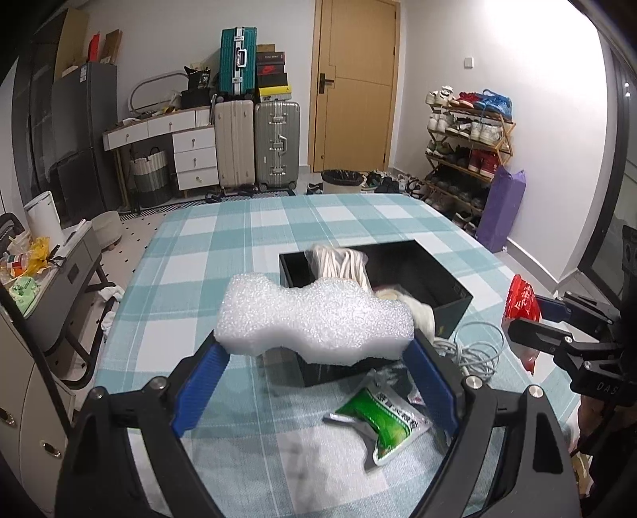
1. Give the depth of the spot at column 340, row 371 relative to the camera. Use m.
It's 0.205 meters away.
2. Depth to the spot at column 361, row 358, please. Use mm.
The spot at column 361, row 358 sits about 102 millimeters away.
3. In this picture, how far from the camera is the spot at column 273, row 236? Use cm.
I'd estimate 43.2 centimeters.
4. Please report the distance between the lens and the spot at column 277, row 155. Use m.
It's about 1.734 meters away.
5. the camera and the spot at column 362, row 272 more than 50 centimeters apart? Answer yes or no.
No
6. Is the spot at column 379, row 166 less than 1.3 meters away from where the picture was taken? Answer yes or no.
No
